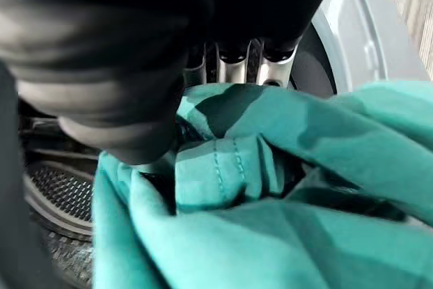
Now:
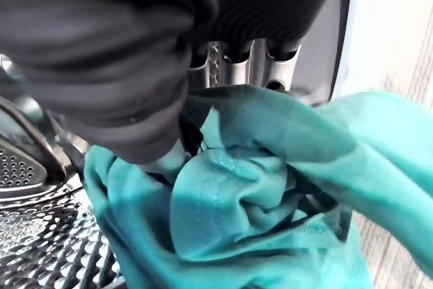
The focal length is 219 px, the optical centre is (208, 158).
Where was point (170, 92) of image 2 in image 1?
on the gripper
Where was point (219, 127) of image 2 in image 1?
moved
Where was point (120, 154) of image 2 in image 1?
on the gripper
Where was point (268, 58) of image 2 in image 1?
on the gripper
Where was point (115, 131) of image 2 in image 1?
on the gripper
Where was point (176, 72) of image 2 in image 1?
on the gripper
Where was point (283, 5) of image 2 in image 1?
on the gripper
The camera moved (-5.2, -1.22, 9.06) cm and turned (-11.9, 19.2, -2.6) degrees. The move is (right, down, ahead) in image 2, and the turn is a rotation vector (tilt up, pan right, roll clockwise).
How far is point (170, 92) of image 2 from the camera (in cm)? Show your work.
Match in image 1: it moves with the camera, so can't triangulate
Estimated depth: about 6.3 cm
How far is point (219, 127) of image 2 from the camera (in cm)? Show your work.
Match in image 1: it moved, so can't triangulate
Estimated depth: about 7.9 cm
